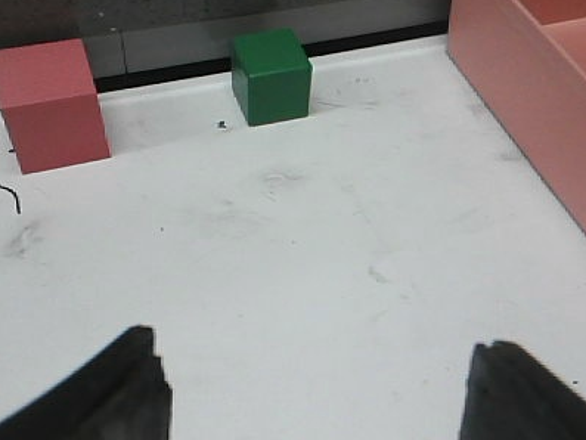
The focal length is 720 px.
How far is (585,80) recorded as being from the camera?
442mm

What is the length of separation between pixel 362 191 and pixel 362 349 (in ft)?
0.42

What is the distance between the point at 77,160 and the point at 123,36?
3.96 inches

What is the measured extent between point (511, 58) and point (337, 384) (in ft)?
0.88

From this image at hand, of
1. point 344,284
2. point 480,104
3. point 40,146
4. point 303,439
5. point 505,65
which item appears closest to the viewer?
point 303,439

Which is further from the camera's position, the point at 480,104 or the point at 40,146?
the point at 480,104

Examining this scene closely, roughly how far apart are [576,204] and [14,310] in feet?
1.21

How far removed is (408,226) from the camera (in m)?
0.49

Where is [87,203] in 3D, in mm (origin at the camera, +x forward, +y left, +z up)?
(494, 137, 11)

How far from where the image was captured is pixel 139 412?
0.10 meters

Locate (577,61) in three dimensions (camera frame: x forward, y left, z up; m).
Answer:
(0.615, -0.246, 0.137)

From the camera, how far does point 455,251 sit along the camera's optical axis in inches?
18.89

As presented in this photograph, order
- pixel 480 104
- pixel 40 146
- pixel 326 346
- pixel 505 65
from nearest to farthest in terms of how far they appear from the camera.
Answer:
pixel 326 346 → pixel 40 146 → pixel 505 65 → pixel 480 104

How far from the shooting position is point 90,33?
523 millimetres

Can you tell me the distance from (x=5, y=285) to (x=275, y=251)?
165 millimetres

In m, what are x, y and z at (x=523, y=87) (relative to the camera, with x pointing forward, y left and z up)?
(0.513, -0.165, 0.095)

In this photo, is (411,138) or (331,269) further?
(411,138)

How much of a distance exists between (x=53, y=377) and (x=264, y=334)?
0.12 meters

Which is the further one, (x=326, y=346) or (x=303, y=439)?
(x=326, y=346)

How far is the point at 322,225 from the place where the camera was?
491 mm

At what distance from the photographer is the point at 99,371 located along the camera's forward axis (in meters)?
0.10

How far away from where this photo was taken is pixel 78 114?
483 millimetres

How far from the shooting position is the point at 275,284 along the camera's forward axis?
458mm
